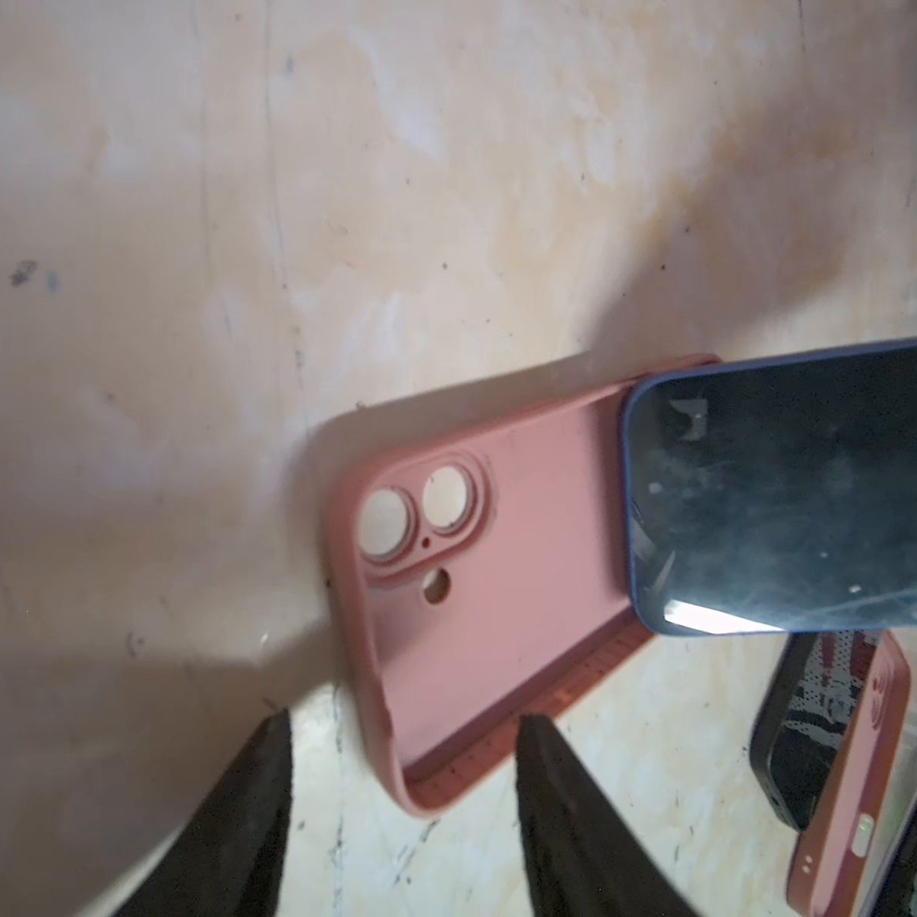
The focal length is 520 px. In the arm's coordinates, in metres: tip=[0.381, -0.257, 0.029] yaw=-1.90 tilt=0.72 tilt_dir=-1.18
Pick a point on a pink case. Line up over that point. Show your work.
Pink case: pixel (495, 605)
Going straight down, the gripper lands at: (360, 714)
Offset right in the picture ≈ 0.041 m
Offset up in the picture ≈ 0.014 m
Picture right, in the arm's axes = (cos(yaw), sin(yaw)) = (cos(-1.90), sin(-1.90)) = (-0.323, -0.946)
Picture up, in the arm's axes = (-sin(yaw), cos(yaw)) = (0.946, -0.323)
Move = offset right * picture right + offset up * picture up = 0.041 * (-0.323, -0.946) + 0.014 * (0.946, -0.323) = (0.000, -0.043) m
Target = tip + move = (0.381, -0.257) + (0.000, -0.043) = (0.381, -0.300) m
Length of the move = sqrt(0.000^2 + (-0.043)^2) = 0.043 m
Lined up to begin with (within 0.02 m)? 0.043 >= 0.02, so no
